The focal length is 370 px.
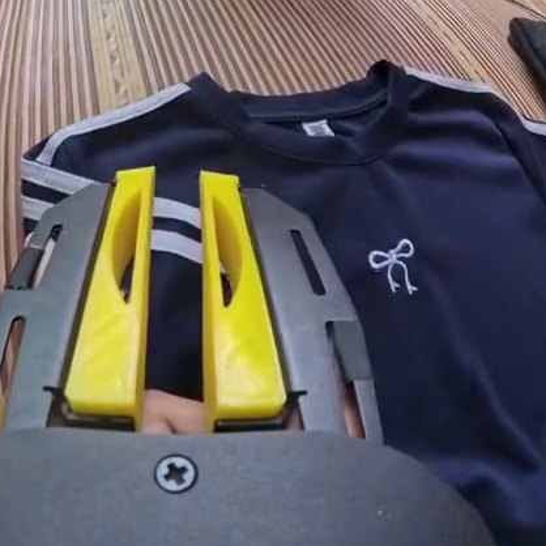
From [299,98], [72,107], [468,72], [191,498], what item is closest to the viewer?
[191,498]

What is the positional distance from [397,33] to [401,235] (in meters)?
0.287

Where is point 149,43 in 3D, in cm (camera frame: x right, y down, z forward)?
(-11.4, -22.2, 29.6)

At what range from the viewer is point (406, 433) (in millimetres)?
258

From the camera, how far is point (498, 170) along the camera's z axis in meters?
0.343

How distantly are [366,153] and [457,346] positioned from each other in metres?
0.179

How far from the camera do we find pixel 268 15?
1.156 ft

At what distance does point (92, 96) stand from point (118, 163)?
0.287ft

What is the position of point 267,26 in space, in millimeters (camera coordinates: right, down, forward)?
(5, -264, 344)

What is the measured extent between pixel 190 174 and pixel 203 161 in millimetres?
16

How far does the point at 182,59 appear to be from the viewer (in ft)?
0.985

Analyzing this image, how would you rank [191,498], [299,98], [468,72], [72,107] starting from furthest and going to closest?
[468,72]
[299,98]
[72,107]
[191,498]

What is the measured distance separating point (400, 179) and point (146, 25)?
295 millimetres

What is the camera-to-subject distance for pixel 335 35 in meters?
0.367

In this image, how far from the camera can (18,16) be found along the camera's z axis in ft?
0.896

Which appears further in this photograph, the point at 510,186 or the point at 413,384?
the point at 510,186

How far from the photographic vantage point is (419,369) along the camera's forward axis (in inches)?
10.87

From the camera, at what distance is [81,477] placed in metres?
0.048

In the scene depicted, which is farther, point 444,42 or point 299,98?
point 444,42

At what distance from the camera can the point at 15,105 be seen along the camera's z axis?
241 millimetres

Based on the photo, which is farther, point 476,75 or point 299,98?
point 476,75

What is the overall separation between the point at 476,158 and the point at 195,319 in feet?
1.025

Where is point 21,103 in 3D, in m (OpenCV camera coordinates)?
(-0.215, -0.142, 0.242)
